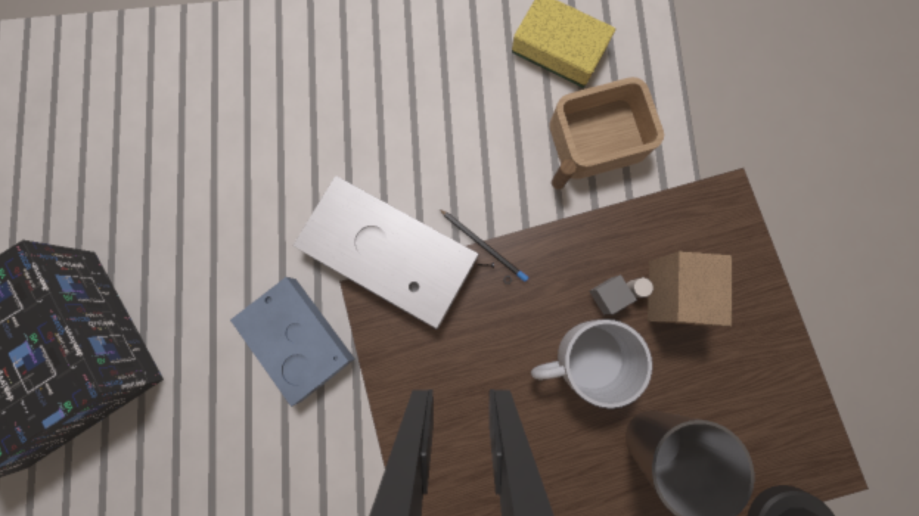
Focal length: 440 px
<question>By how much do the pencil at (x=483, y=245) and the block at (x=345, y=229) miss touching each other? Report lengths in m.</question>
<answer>0.012 m</answer>
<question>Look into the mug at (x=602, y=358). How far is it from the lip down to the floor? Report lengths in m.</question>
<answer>0.065 m</answer>
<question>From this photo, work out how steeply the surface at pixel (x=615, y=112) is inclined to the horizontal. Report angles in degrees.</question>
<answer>0°</answer>
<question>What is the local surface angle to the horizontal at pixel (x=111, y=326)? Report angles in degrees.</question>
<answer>90°</answer>
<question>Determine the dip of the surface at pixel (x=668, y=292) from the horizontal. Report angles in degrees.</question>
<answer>90°</answer>
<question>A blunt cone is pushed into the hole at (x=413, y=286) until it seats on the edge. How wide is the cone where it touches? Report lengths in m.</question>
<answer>0.013 m</answer>
